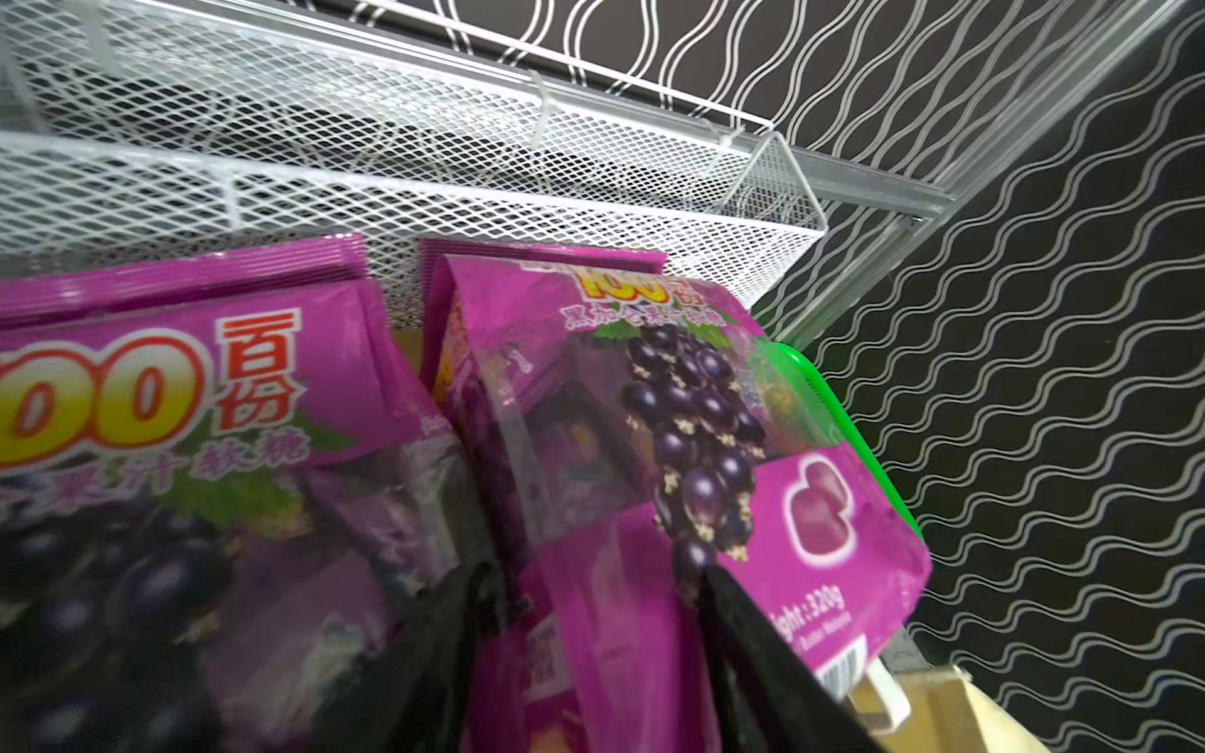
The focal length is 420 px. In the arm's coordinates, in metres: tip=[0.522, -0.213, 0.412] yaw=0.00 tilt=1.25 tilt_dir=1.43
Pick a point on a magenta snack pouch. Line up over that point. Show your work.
Magenta snack pouch: pixel (637, 430)
Going straight down, the gripper lands at: (588, 595)
Offset right in the image ≈ 0.008 m
Offset up in the image ≈ 0.034 m
Image right, in the arm's axes = (cos(yaw), sin(yaw)) = (cos(0.00), sin(0.00)) = (1.000, 0.000)
Image up, in the arm's axes = (-sin(yaw), cos(yaw)) = (0.000, 1.000)
Move = offset right × image right + offset up × image up = 0.008 × (1.000, 0.000) + 0.034 × (0.000, 1.000) = (0.008, 0.034) m
New position = tip + move = (0.522, -0.213) + (0.008, 0.034) = (0.530, -0.179) m
Length of the move = √(0.008² + 0.034²) = 0.035 m
Lined up before the move (within 0.02 m)? 0.035 ≥ 0.02, so no
